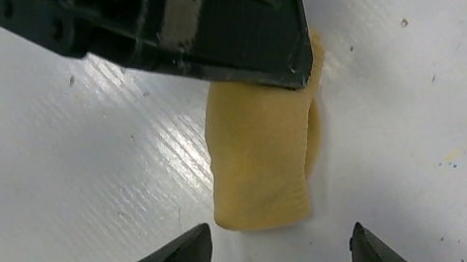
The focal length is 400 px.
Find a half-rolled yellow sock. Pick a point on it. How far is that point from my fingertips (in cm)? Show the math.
Where the fingertips would meet: at (279, 236), depth ~ 14.9 cm
Half-rolled yellow sock: at (263, 128), depth ~ 14.7 cm
Forward = object depth - fingertip depth = 14.7 - 14.9 = -0.2 cm
Right of the fingertips ~ -0.6 cm
Down from the fingertips ~ -4.0 cm
Total distance = sqrt(forward**2 + right**2 + down**2) = sqrt((-0.2)**2 + (-0.6)**2 + (-4.0)**2) = 4.0 cm
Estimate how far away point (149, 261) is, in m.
0.11
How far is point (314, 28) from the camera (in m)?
0.16
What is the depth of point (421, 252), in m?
0.17
